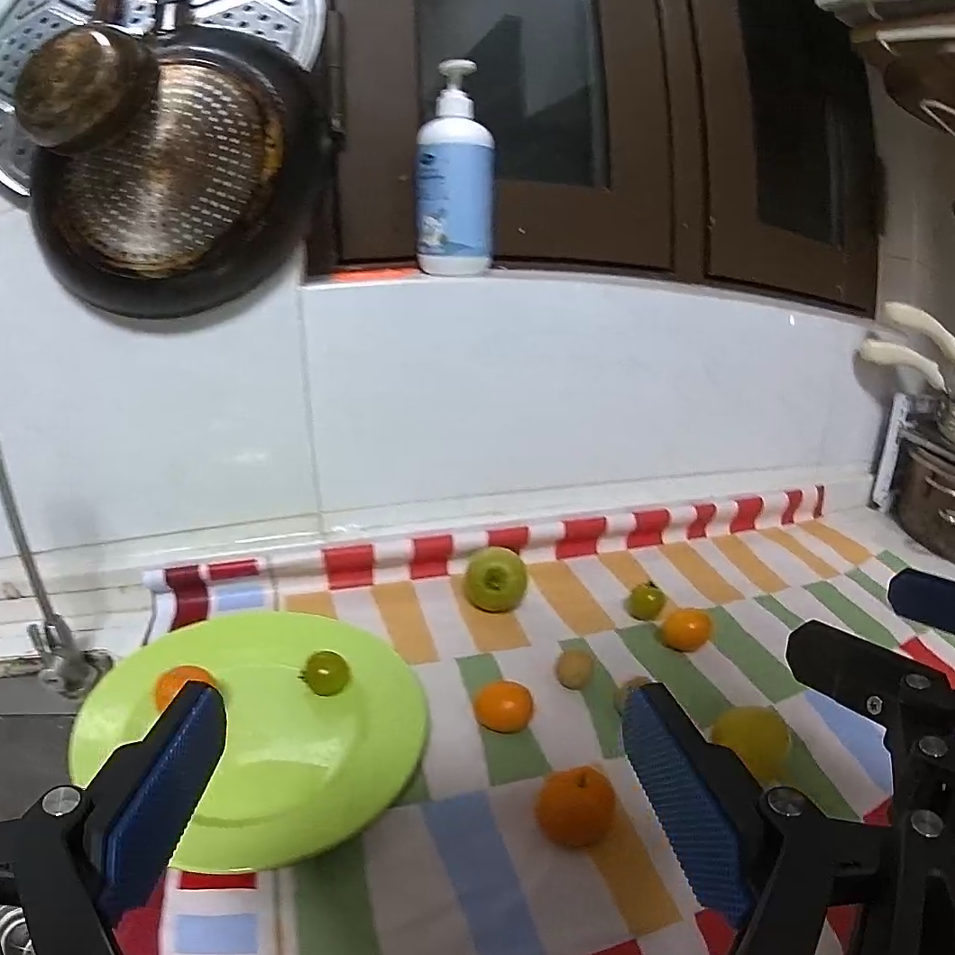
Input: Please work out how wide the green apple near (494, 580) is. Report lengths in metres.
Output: 0.050 m
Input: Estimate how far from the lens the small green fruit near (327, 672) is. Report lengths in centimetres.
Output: 33.5 cm
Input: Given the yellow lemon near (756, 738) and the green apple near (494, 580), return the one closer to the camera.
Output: The yellow lemon
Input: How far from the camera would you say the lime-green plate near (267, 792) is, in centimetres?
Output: 27.0 cm
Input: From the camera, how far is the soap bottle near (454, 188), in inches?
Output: 14.2 in
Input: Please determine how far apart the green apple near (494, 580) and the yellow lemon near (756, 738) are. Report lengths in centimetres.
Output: 22.5 cm
